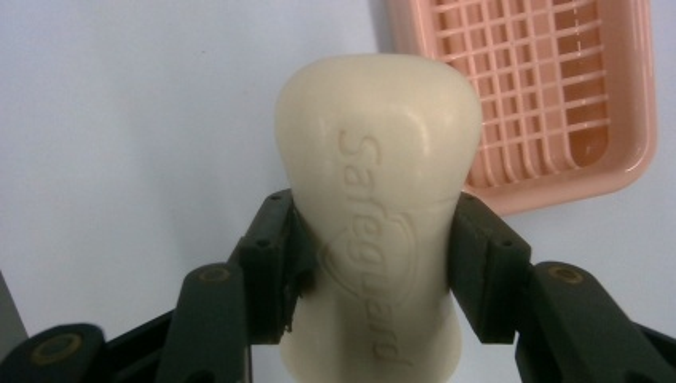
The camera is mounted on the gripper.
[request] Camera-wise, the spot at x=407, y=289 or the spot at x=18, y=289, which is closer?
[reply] The spot at x=407, y=289
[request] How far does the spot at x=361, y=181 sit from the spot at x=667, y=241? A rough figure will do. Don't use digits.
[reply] Nineteen centimetres
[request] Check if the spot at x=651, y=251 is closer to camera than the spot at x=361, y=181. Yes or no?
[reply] No
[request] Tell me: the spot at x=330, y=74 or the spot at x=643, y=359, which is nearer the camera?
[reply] The spot at x=643, y=359
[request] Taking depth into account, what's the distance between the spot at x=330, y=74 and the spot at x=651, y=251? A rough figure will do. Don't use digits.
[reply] Twenty centimetres
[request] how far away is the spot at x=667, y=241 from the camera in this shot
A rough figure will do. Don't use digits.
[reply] Eighteen centimetres
